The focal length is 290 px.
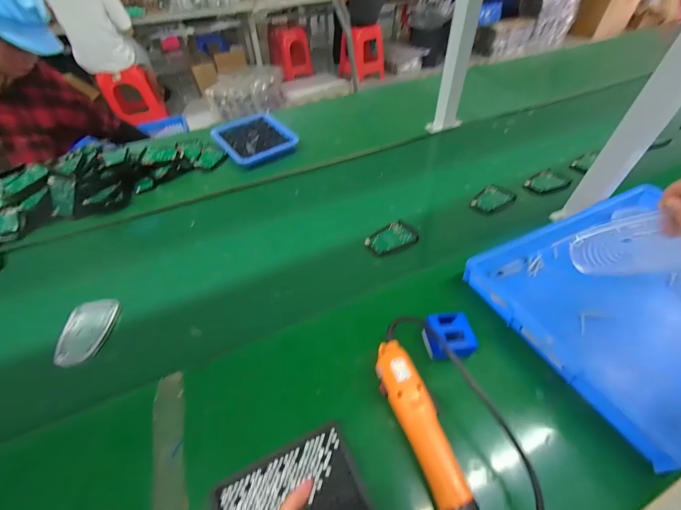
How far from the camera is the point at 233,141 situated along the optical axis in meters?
0.785

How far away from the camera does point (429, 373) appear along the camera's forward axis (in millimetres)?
400

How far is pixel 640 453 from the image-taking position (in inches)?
11.51

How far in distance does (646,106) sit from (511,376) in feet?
1.397

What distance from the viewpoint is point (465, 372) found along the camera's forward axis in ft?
1.006

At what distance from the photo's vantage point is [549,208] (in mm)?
578

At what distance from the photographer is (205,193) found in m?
0.694

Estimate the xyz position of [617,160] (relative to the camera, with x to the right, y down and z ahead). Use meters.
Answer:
(0.442, -0.151, 0.466)

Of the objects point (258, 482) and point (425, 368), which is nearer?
point (258, 482)

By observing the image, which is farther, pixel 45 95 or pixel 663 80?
pixel 45 95

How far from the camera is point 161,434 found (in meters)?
0.339

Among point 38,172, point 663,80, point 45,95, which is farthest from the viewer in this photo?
point 45,95

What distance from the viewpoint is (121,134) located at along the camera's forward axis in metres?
1.157

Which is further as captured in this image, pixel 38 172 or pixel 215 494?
pixel 38 172

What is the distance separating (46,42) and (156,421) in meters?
1.067

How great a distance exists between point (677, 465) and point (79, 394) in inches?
26.98

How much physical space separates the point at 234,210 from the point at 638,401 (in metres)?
0.690

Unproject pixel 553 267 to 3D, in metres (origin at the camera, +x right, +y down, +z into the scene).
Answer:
(0.343, 0.020, 0.470)

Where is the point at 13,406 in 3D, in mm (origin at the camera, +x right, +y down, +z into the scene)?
(-629, 292, 561)

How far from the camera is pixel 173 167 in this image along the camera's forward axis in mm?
711

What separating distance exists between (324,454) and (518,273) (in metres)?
0.388

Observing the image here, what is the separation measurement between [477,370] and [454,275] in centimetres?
16.2

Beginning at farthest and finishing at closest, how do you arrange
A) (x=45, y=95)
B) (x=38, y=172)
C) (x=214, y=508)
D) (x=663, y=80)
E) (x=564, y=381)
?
(x=45, y=95), (x=38, y=172), (x=663, y=80), (x=564, y=381), (x=214, y=508)
